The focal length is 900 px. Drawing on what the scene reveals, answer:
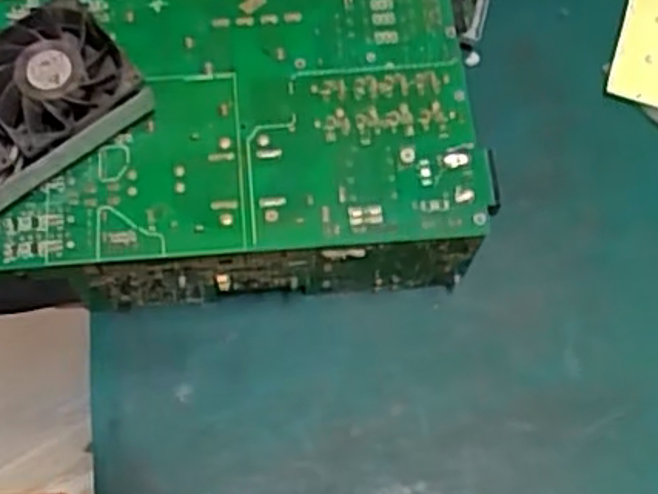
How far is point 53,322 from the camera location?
142.4cm

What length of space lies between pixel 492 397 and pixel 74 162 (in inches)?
13.47

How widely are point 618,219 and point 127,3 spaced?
411 millimetres

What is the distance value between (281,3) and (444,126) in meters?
0.152

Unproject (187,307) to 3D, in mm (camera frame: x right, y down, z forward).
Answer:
(-108, 46, 678)

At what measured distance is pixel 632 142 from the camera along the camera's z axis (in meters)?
0.753

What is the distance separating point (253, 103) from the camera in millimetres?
618

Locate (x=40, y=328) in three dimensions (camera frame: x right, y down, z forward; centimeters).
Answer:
(-46.7, 13.2, 142.5)

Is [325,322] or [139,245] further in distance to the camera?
[325,322]

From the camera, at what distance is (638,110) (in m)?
0.762

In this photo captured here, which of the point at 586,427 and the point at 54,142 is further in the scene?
the point at 586,427

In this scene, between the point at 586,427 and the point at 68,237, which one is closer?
the point at 68,237

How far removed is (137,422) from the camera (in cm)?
65.2

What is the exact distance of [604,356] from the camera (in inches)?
26.60

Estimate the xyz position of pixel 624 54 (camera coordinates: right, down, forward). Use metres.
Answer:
(0.248, -0.162, 0.779)

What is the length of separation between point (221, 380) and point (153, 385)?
0.051 metres

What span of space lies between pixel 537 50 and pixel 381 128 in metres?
0.233

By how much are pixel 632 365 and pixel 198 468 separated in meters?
0.326

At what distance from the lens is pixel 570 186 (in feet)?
2.407

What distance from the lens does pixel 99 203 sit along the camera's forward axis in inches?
23.25

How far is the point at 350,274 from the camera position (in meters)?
0.653
